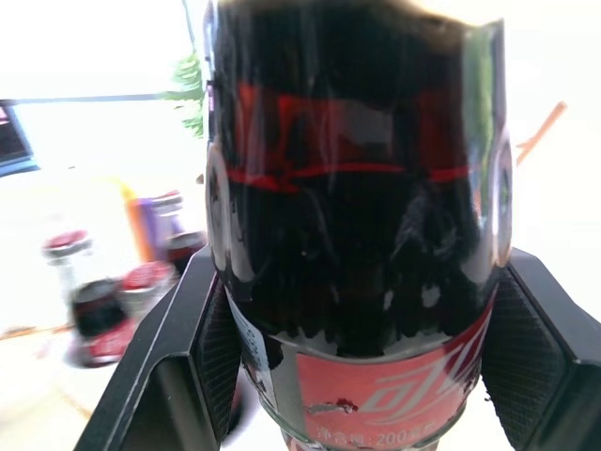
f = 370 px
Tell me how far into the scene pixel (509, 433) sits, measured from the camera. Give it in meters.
0.064
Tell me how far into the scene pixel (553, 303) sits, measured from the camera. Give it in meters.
0.062
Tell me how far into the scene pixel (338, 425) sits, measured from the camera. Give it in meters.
0.062
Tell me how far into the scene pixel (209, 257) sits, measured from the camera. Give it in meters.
0.077
